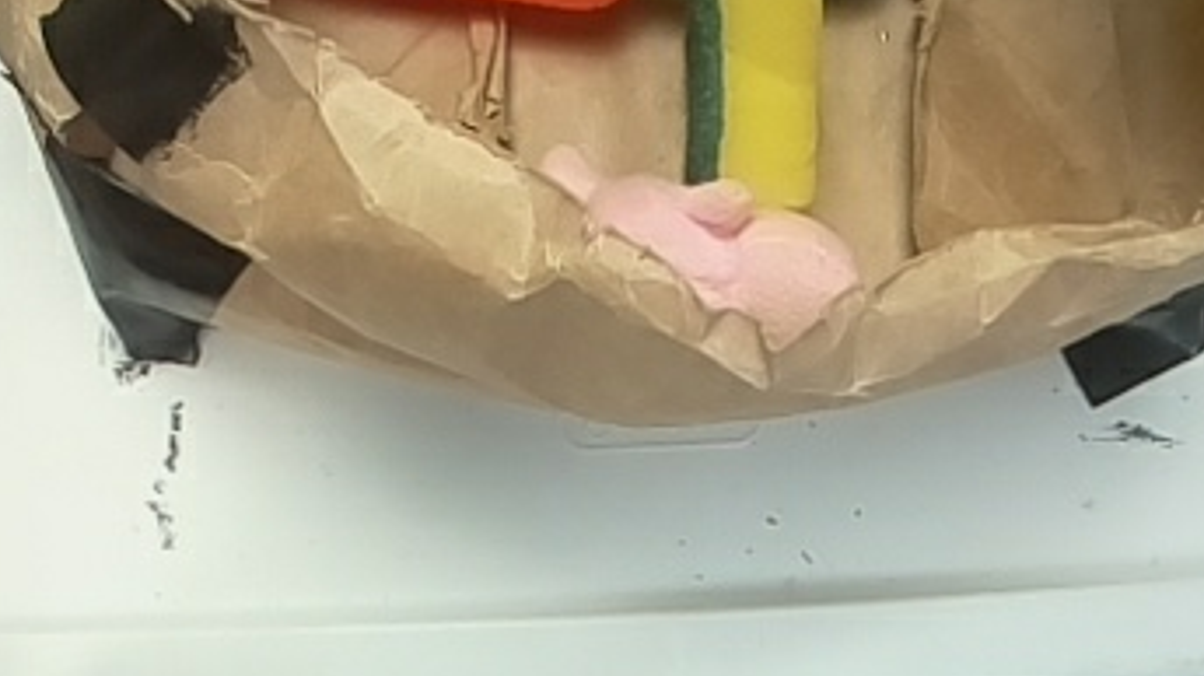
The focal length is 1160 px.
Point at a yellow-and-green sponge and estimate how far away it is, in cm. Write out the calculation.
Pixel: (750, 71)
Edges: (687, 73), (820, 73)
Apparent size = 820 - 687 = 133 px
Physical size: about 3.0 cm
Depth = focal length * physical size / apparent size = 1160 * 3.0 / 133 = 26.2 cm
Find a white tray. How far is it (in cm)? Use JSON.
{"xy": [691, 569], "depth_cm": 28.1}
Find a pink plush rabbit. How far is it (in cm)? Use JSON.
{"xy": [698, 239], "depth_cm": 24.8}
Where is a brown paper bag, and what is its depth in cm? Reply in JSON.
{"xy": [519, 299], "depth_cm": 16.6}
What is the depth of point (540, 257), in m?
0.163
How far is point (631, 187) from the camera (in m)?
0.255
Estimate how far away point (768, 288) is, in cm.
24.4
